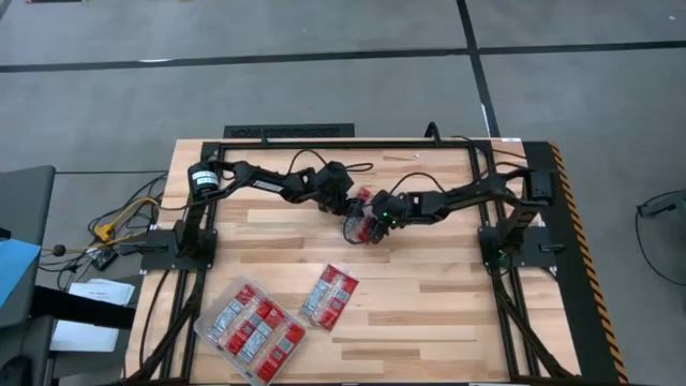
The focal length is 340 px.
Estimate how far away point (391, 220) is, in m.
0.949
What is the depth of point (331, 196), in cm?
97.7
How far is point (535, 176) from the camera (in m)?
0.687
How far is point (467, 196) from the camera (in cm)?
74.6
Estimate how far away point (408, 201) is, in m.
0.872
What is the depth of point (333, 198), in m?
0.981
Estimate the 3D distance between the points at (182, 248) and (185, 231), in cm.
6.7
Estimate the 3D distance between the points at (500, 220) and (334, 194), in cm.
45.4
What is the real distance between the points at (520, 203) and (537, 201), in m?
0.032
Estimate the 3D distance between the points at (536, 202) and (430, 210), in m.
0.228
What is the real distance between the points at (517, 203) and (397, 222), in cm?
32.5
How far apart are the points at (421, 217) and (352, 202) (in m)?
0.211
